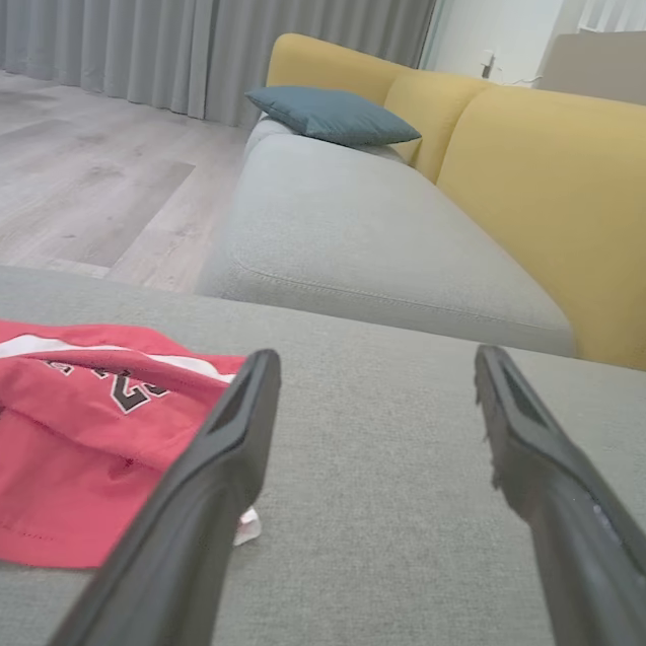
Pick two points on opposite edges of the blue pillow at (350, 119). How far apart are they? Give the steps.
Real size ≈ 64.7 cm
Edge pixels: (246, 94), (420, 136)
Apparent size = √((420 − 246)² + (136 − 94)²) = 179 px
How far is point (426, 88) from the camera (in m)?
2.005
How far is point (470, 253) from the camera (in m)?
0.850
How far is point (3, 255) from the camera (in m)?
1.126
